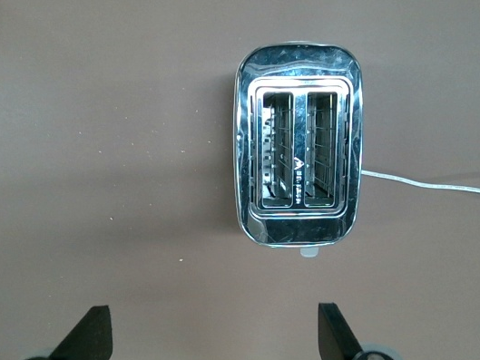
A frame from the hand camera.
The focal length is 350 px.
**Say whether I should move up or down, in my camera's view, to point at the cream toaster at (299, 145).
(A) up
(B) down**
A

**Depth of the cream toaster at (299, 145) from the viewer?
(A) 72 cm
(B) 24 cm
(C) 123 cm
(D) 42 cm**
D

